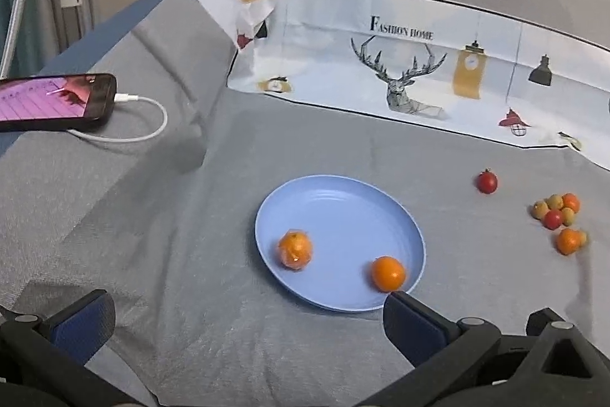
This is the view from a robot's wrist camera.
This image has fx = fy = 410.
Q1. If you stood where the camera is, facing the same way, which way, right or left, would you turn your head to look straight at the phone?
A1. left

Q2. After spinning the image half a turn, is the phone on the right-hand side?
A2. yes

